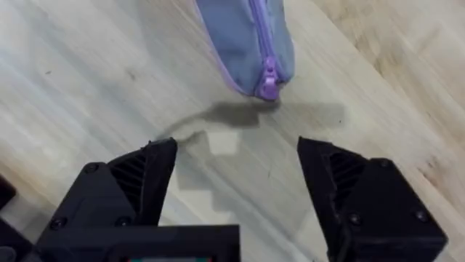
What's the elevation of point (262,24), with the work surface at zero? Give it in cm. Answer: Point (262,24) is 9.6 centimetres above the work surface.
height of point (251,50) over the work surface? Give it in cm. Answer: Point (251,50) is 7.8 centimetres above the work surface.
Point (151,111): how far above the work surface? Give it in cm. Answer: Measured up from the work surface, point (151,111) is at 0.0 centimetres.
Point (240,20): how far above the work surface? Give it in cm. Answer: Relative to the work surface, the height of point (240,20) is 7.6 centimetres.
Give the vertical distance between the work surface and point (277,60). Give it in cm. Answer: Relative to the work surface, the height of point (277,60) is 9.2 centimetres.
